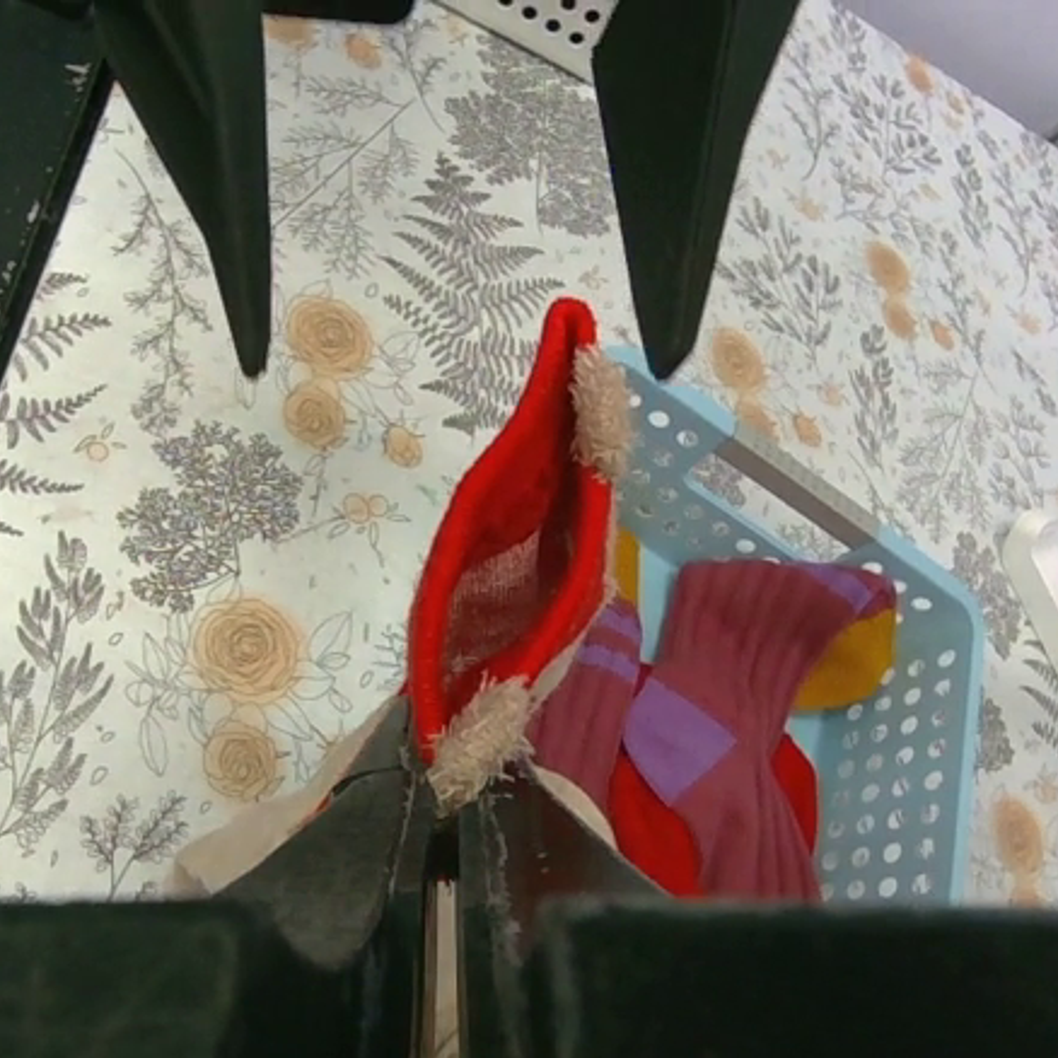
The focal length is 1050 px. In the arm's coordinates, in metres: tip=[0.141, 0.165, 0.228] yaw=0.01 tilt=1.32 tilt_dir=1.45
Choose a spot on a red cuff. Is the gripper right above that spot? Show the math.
Red cuff: at (515, 544)
Where the gripper would land: (446, 719)
Offset right in the picture ≈ -0.003 m
Offset up in the picture ≈ 0.017 m
Picture right, in the arm's axes = (cos(yaw), sin(yaw)) = (cos(0.01), sin(0.01)) = (1.000, 0.010)
Picture up, in the arm's axes = (-sin(yaw), cos(yaw)) = (-0.010, 1.000)
Move = offset right × picture right + offset up × picture up = -0.003 × (1.000, 0.010) + 0.017 × (-0.010, 1.000) = (-0.003, 0.017) m
New position = tip + move = (0.141, 0.165) + (-0.003, 0.017) = (0.138, 0.182) m
Distance to move = √((-0.003)² + 0.017²) = 0.017 m
Lined up (within 0.02 m)? 0.017 < 0.02, so yes
